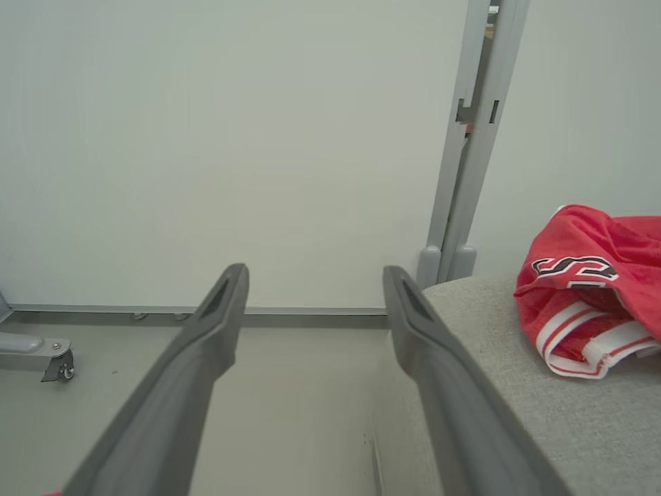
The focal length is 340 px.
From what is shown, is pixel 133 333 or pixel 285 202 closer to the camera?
pixel 285 202

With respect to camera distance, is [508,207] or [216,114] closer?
[216,114]

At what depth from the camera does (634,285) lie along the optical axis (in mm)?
249

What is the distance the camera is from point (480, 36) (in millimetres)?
507

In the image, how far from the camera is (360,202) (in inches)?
24.65

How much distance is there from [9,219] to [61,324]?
0.30m

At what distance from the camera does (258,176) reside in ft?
1.95

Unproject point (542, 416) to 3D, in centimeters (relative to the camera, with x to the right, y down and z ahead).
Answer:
(15.2, 12.1, 25.0)

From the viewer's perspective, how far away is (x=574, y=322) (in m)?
0.27

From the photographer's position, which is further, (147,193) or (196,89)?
(147,193)

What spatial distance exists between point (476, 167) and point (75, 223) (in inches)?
30.06

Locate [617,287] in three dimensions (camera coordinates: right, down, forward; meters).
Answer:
(0.190, 0.026, 0.232)

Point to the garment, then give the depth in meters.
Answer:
(634, 297), 0.238 meters

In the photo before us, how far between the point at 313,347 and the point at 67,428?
1.599 feet

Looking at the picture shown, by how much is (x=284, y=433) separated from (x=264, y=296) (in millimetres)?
270

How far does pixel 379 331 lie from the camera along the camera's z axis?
2.606ft

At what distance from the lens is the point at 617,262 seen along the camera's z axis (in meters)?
0.28

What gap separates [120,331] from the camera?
0.77m

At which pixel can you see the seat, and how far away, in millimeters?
(586, 428), 237 millimeters
